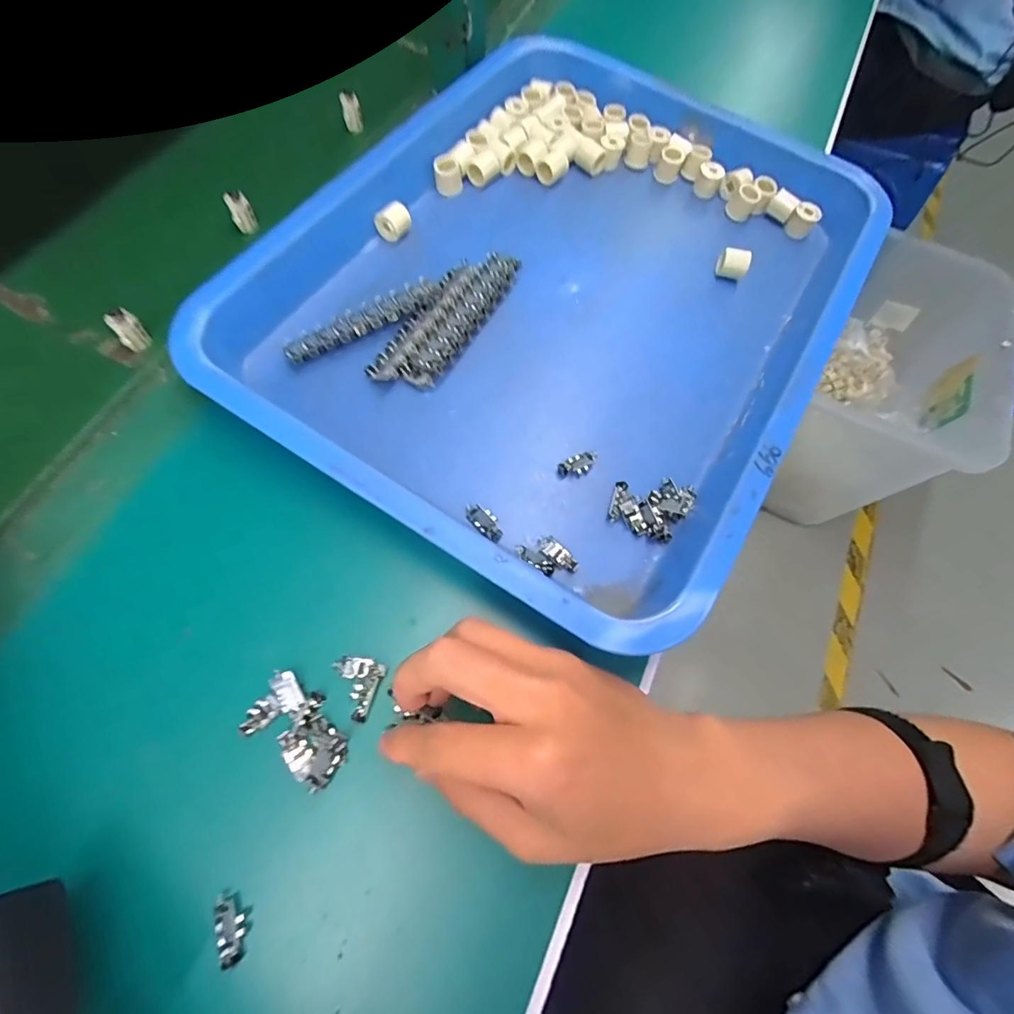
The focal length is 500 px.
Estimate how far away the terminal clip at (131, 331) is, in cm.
31.8
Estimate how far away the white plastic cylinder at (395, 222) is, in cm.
36.8
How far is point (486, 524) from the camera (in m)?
0.29
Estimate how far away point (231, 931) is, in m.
0.21
